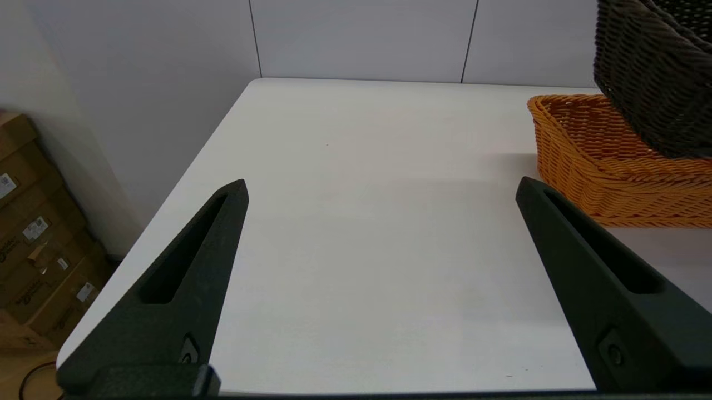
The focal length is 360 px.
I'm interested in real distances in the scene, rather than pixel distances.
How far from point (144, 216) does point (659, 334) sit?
1137 millimetres

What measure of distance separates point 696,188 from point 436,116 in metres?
0.35

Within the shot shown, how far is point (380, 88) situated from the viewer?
0.68m

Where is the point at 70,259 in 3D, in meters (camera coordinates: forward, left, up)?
(1.019, 0.835, -0.156)

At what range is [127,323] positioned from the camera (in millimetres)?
69

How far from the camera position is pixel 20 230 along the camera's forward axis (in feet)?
2.83

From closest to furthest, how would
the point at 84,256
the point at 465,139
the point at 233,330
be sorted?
the point at 233,330 < the point at 465,139 < the point at 84,256

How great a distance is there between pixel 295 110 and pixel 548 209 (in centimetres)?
54.2

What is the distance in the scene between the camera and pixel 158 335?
6.7cm

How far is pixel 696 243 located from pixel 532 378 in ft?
0.91

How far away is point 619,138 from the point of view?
501 mm

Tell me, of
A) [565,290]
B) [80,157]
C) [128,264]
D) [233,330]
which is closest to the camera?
[565,290]

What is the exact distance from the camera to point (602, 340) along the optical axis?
7.9 cm

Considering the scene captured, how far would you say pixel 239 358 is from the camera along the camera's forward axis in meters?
0.28

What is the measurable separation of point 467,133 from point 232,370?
463 millimetres

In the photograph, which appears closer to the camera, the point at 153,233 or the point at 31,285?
the point at 153,233

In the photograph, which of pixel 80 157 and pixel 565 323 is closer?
pixel 565 323

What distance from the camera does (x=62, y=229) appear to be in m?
0.98

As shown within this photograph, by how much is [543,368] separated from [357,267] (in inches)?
6.94

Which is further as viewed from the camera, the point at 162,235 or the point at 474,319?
the point at 162,235

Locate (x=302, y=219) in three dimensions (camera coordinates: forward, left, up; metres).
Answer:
(0.401, 0.065, -0.016)

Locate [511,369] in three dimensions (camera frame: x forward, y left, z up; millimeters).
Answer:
(278, -117, -128)

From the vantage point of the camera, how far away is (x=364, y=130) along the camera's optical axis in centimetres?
55.7
